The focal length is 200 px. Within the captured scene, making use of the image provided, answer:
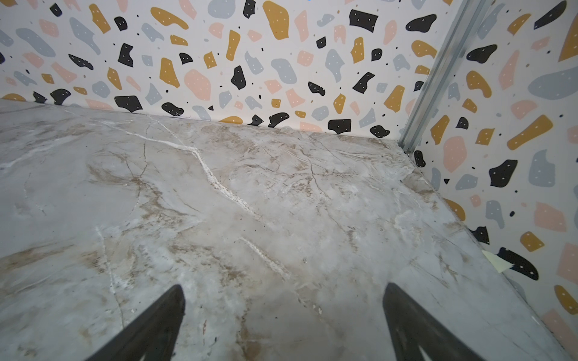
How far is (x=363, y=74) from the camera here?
423 mm

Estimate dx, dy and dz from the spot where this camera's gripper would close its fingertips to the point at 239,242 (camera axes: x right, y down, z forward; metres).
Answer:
(-0.051, 0.015, 0.130)

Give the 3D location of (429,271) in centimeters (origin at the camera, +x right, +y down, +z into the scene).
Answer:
(15.9, 9.5, 22.1)

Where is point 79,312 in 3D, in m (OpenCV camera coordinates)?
(-0.166, 0.100, 0.163)

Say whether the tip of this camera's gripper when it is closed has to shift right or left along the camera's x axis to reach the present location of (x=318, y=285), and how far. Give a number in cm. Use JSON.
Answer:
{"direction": "right", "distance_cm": 3.2}

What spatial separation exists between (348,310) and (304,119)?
38.4 centimetres

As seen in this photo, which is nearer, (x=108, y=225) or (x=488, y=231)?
(x=108, y=225)

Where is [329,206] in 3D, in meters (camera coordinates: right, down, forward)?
(0.063, 0.035, 0.282)

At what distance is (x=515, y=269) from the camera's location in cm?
27.1

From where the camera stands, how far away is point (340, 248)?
233 mm

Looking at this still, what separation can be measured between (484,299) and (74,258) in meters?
0.41

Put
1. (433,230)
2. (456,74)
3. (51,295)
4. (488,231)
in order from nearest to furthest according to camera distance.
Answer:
(51,295)
(433,230)
(488,231)
(456,74)

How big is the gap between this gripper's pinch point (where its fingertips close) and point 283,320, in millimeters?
100

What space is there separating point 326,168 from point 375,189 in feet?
0.28

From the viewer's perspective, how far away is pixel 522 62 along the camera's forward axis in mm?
283

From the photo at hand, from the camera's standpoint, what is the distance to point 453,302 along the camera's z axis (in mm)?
199

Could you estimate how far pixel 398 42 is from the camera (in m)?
0.39

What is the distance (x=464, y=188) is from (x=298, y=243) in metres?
0.33

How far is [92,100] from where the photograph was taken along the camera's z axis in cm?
46.6

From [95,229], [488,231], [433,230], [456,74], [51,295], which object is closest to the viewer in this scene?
[51,295]

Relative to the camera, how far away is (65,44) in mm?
405

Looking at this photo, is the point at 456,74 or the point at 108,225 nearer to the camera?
the point at 108,225

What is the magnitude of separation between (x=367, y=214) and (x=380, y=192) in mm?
60

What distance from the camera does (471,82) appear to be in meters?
0.35

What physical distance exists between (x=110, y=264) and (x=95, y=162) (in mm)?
190

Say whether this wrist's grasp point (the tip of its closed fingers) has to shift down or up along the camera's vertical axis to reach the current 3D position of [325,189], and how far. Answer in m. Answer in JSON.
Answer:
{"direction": "up", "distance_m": 0.037}

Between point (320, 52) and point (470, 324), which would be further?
point (320, 52)
